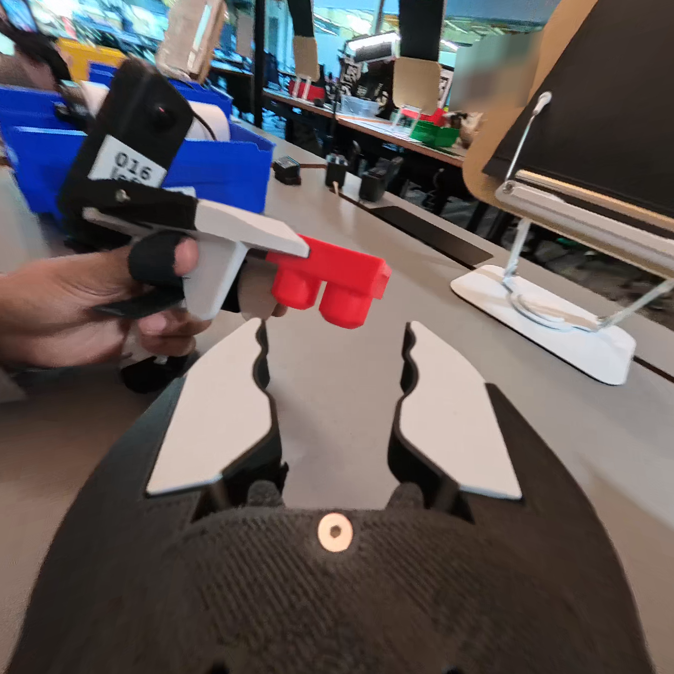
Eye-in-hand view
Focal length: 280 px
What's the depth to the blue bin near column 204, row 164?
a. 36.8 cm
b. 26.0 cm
a

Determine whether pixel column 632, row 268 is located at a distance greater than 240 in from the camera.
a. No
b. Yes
a

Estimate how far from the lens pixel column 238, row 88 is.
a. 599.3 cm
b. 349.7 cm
b

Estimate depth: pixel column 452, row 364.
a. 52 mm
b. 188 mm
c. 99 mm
c

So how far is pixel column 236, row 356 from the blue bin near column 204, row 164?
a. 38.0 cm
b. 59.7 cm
a

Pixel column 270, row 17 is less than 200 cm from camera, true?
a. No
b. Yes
a

